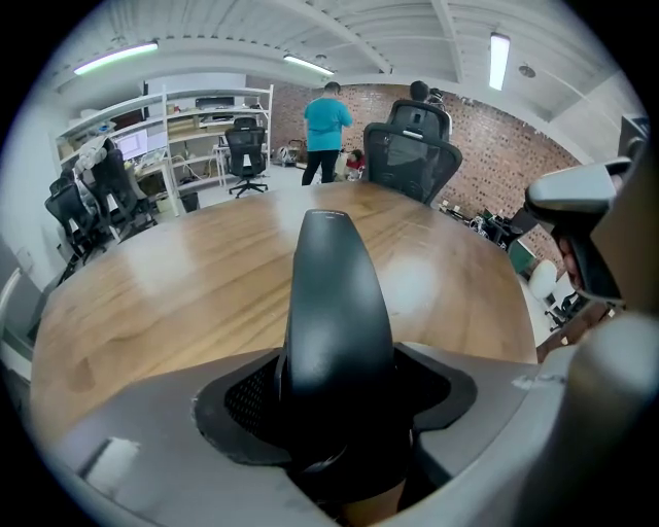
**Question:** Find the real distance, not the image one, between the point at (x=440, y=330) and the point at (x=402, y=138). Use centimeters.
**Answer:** About 79 centimeters apart.

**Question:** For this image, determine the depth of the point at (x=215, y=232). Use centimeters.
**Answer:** It's roughly 20 centimeters from the lens.

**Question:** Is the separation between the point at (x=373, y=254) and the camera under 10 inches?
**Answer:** yep

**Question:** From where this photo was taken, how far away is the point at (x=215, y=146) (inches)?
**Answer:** Close to 71 inches.

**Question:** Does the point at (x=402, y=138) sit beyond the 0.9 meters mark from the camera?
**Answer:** nope

